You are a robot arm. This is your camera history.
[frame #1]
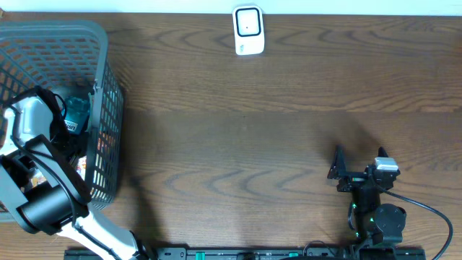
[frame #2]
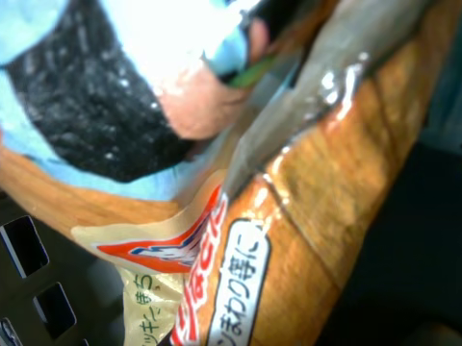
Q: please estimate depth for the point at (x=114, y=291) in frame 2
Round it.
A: Roughly 17 cm
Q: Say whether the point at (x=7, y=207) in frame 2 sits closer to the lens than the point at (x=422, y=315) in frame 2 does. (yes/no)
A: No
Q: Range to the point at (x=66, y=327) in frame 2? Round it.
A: Roughly 15 cm
